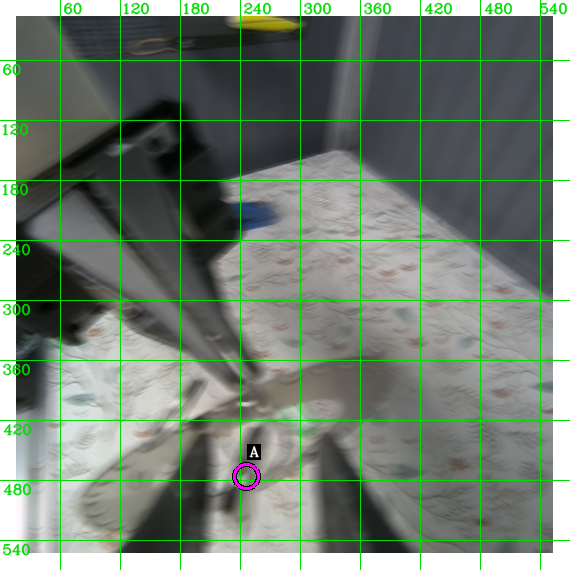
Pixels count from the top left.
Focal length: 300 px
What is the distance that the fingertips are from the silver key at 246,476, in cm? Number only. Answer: 1
